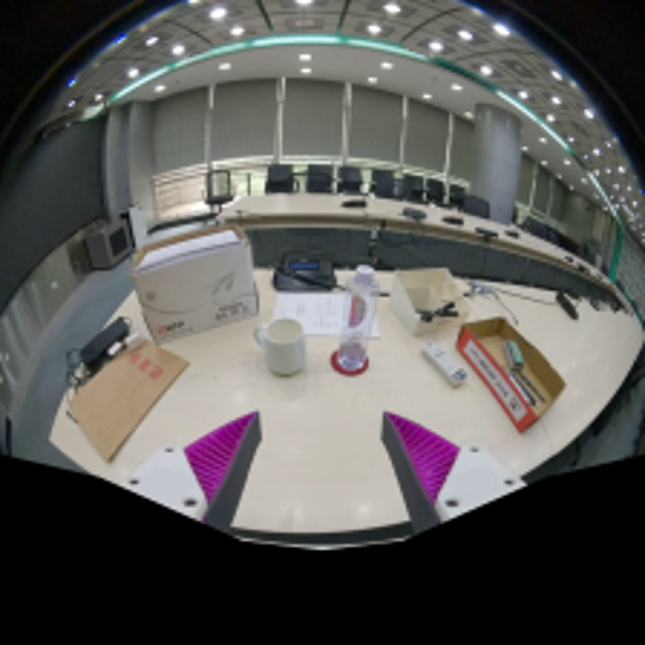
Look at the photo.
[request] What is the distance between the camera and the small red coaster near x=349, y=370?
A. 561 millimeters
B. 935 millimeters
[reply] A.
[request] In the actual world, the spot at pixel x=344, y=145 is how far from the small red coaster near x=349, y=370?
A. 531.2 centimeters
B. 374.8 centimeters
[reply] A.
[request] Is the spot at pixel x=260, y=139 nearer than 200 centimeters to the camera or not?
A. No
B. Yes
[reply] A.
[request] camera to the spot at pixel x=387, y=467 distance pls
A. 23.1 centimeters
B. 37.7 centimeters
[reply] B.
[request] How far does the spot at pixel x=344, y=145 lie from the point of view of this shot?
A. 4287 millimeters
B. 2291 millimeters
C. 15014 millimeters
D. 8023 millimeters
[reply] A.
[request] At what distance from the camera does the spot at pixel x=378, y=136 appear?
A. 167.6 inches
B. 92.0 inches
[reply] A.
